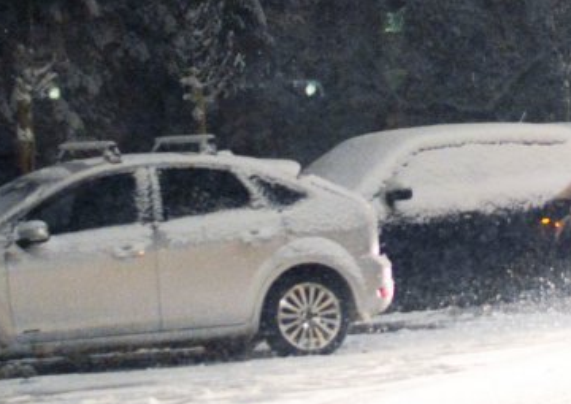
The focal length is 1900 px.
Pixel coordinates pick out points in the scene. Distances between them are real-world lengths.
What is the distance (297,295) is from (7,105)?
9700mm

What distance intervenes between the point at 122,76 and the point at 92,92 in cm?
323

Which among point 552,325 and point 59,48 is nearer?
point 552,325

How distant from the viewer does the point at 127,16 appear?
80.6 feet

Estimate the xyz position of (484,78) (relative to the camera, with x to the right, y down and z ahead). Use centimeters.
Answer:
(442, -275, 4209)

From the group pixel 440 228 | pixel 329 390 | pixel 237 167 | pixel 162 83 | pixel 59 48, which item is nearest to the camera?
pixel 329 390

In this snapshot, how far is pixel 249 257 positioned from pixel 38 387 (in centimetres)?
197

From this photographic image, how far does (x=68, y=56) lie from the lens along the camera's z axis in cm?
2377

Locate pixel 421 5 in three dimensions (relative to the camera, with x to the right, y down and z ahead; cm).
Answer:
(288, -419, 4043)

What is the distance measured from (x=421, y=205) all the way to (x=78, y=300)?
5.04m

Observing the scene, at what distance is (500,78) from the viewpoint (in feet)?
138

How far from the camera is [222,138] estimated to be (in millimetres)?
38614

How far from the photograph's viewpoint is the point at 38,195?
45.8 ft

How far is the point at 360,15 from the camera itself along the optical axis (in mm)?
40896

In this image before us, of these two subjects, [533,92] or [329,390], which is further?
[533,92]

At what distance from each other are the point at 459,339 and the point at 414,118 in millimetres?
27492

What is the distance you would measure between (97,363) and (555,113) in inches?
1228

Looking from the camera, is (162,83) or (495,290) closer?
(495,290)

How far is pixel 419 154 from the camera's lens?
721 inches

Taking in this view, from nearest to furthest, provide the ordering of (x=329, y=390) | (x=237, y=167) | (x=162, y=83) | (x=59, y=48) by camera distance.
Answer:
1. (x=329, y=390)
2. (x=237, y=167)
3. (x=59, y=48)
4. (x=162, y=83)

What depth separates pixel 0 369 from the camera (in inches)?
579

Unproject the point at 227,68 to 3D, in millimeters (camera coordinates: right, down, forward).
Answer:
(-1029, -2375, 34066)

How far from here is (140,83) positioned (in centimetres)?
3162
